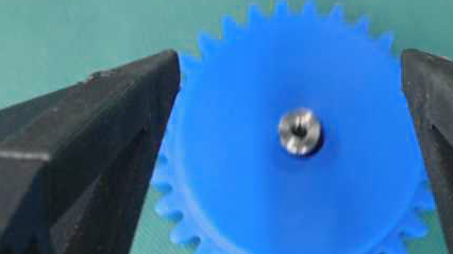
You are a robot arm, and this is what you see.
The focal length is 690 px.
> Planning a pinch grasp on the shaft located at x=299, y=131: how wide is it? Reply in plain English.
Around 0.012 m across.
> How far away from the viewer does the shaft located at x=299, y=131 sit? Reply in plain English.
Approximately 0.194 m.
> Quick one: depth of the gear located at x=234, y=151? Reply in plain English.
About 0.192 m from the camera.
